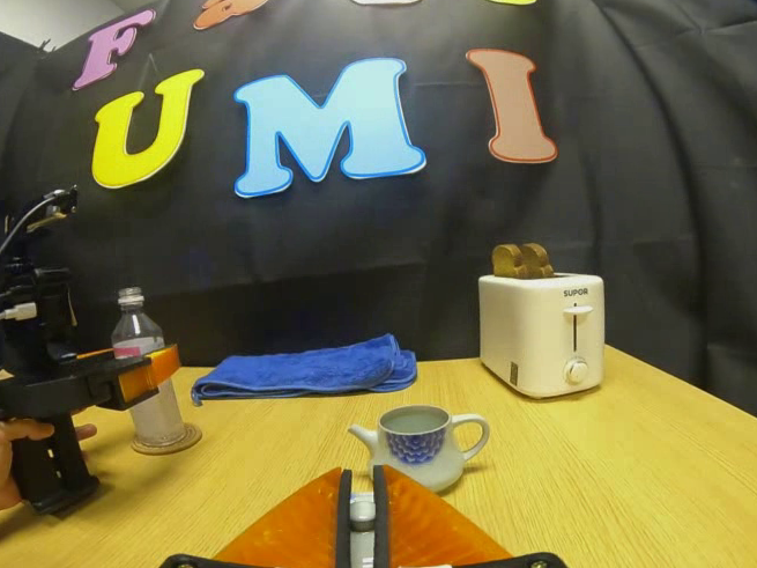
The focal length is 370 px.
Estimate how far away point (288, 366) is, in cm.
60.0
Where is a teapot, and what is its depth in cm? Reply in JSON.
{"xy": [423, 444], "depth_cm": 26.4}
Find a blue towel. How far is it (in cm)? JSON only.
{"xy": [308, 370], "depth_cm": 56.9}
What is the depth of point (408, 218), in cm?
62.8
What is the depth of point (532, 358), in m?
0.42
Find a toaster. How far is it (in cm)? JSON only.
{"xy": [541, 332], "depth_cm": 40.5}
